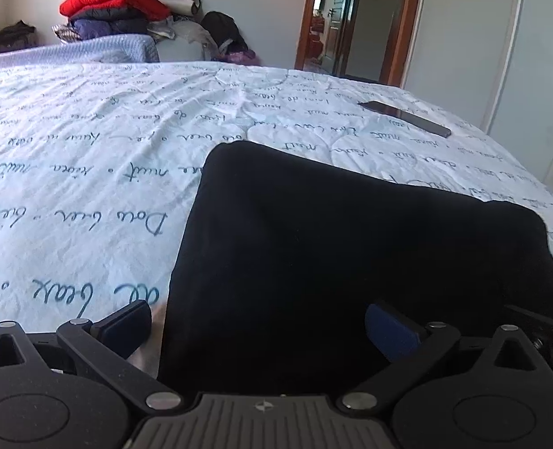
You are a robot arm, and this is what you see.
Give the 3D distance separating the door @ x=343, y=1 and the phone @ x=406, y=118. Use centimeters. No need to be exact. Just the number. 416
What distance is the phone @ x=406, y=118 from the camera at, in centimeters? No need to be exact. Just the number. 50
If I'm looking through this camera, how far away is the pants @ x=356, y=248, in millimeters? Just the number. 170
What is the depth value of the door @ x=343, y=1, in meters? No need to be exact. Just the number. 3.57
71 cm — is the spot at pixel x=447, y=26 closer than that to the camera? No
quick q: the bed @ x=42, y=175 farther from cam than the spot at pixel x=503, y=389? Yes
